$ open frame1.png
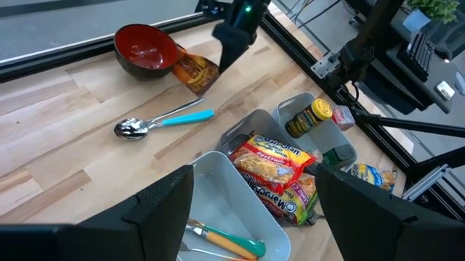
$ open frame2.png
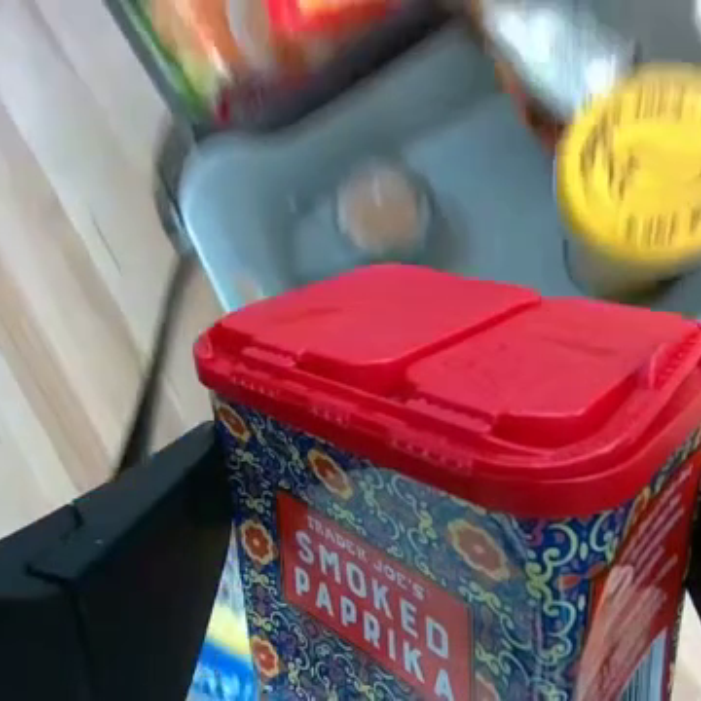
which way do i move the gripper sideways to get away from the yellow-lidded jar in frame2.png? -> left
